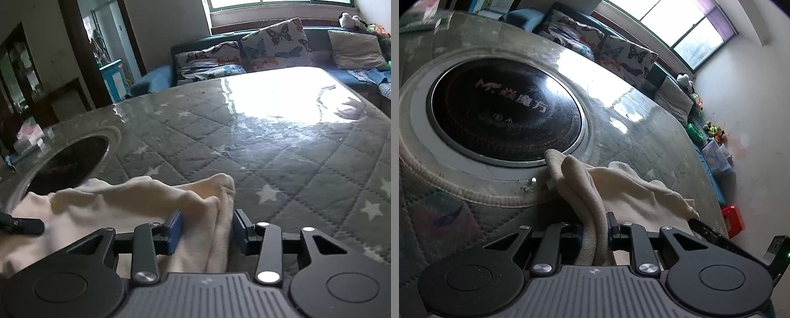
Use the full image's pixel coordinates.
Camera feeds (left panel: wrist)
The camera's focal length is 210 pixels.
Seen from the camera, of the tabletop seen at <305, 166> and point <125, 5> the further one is point <125, 5>.
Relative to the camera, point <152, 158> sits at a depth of 0.9 feet.
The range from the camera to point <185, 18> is 5.6 feet.
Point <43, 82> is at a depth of 7.3 feet.
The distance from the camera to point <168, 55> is 6.4 feet.
